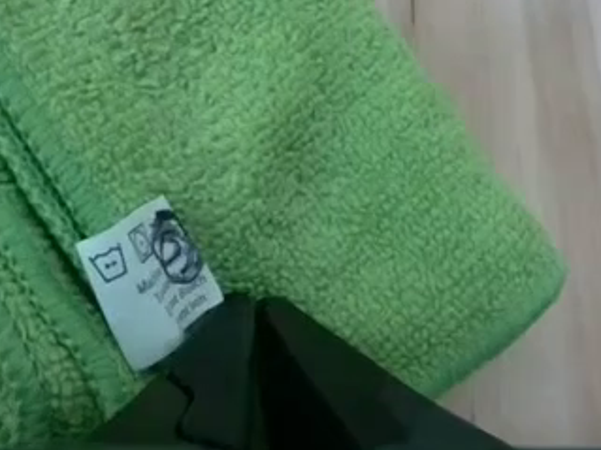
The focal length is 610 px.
> Find the depth of the white label at (157, 290).
Roughly 3.1 inches.
> Which would the camera see as farther away: the spot at (400, 292) or the spot at (407, 398)?
The spot at (400, 292).
> What's the z-distance of the spot at (304, 85) from the camera?
Roughly 3.7 inches.
> How far does the spot at (505, 300) lie from the point of view of this shot?
Roughly 4.0 inches.
> Depth reading at the spot at (287, 289)?
Roughly 3.5 inches.
> Guess how far the spot at (321, 383) is from the lens.
Roughly 2.9 inches.
